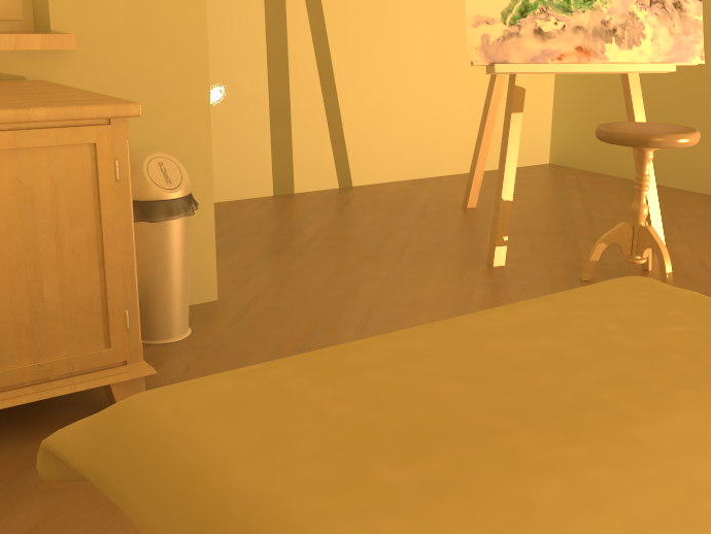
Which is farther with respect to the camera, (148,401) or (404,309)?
(404,309)

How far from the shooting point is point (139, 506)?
1070mm

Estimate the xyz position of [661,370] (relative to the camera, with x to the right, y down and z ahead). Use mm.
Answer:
(445, 151, 1310)

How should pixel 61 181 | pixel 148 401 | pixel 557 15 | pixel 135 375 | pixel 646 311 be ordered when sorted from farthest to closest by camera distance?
pixel 557 15 → pixel 135 375 → pixel 61 181 → pixel 646 311 → pixel 148 401

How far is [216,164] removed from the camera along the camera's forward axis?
14.6 ft

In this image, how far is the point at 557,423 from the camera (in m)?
1.14

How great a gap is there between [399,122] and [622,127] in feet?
6.48

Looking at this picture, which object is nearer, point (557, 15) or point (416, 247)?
point (557, 15)

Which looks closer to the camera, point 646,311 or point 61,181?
point 646,311

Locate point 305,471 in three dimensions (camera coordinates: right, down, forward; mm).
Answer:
(-56, 230, 1027)

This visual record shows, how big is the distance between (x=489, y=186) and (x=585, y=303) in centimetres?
342

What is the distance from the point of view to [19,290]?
76.4 inches

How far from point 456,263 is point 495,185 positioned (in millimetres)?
1667

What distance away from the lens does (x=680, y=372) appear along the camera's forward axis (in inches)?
51.4

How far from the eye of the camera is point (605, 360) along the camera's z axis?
1.35 meters

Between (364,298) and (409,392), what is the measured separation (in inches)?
70.5

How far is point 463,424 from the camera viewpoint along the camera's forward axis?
44.9 inches

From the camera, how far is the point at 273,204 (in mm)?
4452

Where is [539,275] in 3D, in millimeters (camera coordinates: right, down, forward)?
(671, 32, 3303)

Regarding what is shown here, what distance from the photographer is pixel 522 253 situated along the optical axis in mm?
3612

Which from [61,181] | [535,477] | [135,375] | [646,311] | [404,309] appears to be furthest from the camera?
[404,309]

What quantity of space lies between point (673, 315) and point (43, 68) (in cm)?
181

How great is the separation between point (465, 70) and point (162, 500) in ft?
14.6
